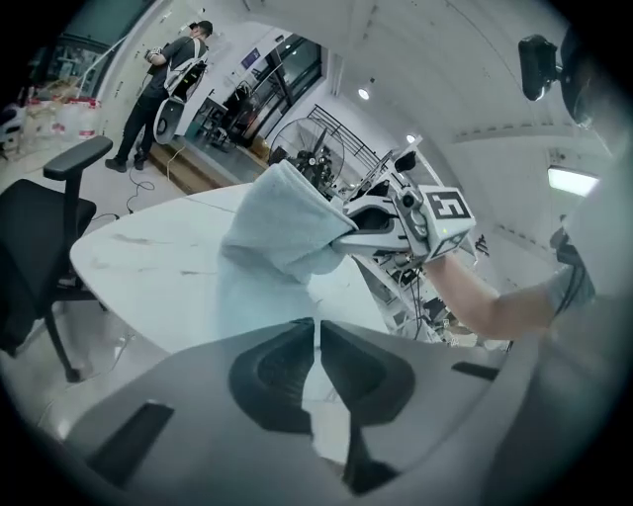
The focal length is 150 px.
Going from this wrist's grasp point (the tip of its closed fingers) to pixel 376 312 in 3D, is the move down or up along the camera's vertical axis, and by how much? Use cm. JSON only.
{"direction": "down", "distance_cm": 18.3}

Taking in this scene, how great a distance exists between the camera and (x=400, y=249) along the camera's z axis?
0.175 meters

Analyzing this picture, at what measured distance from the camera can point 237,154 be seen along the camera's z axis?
2.942 m

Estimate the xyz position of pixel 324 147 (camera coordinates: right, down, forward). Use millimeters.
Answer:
(85, -985, 1274)

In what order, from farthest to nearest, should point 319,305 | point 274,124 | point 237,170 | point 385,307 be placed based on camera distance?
point 274,124 → point 385,307 → point 237,170 → point 319,305

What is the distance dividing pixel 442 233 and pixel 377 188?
4.363 ft

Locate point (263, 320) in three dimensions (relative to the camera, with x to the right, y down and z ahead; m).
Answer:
(-0.078, 0.105, 0.203)

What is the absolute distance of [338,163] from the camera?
1.435 meters

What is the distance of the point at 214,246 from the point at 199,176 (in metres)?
2.050

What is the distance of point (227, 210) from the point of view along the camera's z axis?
1.120 feet

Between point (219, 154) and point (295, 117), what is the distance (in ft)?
16.023

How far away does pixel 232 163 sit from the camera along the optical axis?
2250 millimetres

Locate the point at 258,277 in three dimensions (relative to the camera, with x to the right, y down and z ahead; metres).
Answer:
(-0.104, 0.050, 0.259)

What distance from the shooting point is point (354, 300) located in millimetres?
467

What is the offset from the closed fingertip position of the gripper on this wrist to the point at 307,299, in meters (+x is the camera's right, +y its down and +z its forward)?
(-0.027, 0.054, 0.200)

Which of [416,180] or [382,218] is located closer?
[382,218]

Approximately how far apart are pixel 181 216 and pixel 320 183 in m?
1.477

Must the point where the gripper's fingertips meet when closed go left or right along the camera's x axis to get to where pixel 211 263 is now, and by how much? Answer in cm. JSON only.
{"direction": "left", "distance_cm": 17.3}

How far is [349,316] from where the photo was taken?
37.4 cm

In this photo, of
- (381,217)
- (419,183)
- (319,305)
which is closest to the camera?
(381,217)

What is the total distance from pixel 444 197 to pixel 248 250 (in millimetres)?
333

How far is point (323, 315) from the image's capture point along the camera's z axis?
30.8 centimetres

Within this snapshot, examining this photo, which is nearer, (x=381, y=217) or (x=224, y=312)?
(x=224, y=312)

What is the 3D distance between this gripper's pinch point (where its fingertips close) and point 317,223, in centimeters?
11.2

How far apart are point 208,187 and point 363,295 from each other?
2033 mm

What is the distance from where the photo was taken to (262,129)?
4.475 meters

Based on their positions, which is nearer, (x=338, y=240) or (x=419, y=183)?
(x=338, y=240)
